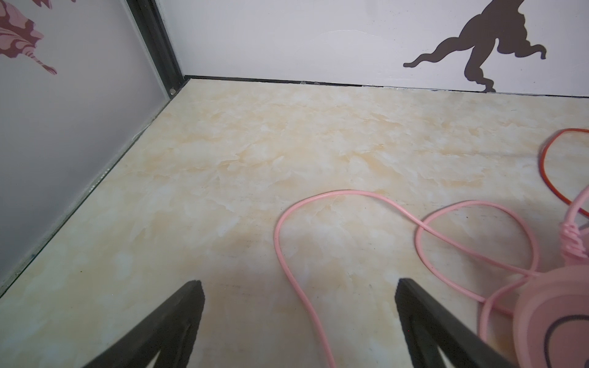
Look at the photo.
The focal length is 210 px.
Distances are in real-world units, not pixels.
<question>Measure pixel 317,218 to pixel 52,341, straight line. Tell me briefly.</question>
<answer>Approximately 20.6 centimeters.</answer>
<question>What's the range from the camera to pixel 452,111? Tell me briefly.</question>
<answer>Roughly 33.7 centimeters from the viewpoint.</answer>
<question>Report the depth value at pixel 317,218. Tell me briefly.</question>
<answer>Around 20.5 centimeters.</answer>
<question>How far does the camera sit from pixel 171,256? Tell me briefly.</question>
<answer>Maybe 17.7 centimeters.</answer>
<question>how far away is pixel 106,320 from pixel 362,98
Tell me briefly.</question>
<answer>approx 39.4 centimeters</answer>
